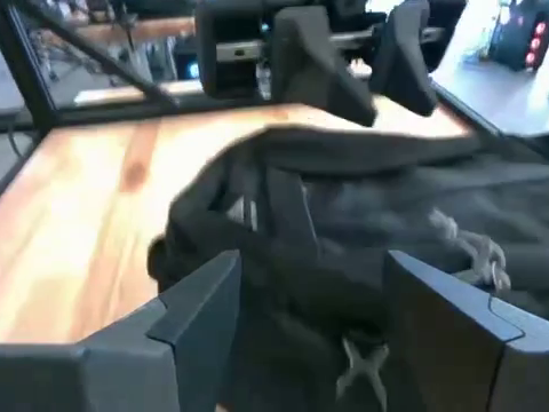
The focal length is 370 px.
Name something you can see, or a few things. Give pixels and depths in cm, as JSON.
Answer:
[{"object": "backpack", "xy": [404, 218], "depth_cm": 34.3}]

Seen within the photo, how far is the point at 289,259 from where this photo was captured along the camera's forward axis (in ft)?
0.881

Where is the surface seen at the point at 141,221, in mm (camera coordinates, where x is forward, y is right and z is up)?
(468, -164, -19)

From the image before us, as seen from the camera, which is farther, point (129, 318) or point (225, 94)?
point (225, 94)

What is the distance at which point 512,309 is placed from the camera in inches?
2.71

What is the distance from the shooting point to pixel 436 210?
1.115ft

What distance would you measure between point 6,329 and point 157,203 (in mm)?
209

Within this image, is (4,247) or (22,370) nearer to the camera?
(22,370)

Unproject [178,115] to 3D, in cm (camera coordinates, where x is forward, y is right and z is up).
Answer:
(71.7, -18.1, 17.3)

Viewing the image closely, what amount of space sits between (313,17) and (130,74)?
0.566 m

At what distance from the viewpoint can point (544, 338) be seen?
5.7 centimetres

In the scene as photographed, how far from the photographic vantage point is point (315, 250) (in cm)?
31.0

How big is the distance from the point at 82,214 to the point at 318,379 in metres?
0.379

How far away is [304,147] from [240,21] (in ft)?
0.725

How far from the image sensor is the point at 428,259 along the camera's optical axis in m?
0.278

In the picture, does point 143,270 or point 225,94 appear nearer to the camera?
point 225,94

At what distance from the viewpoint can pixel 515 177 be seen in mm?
344

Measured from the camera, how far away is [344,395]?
23.4 centimetres
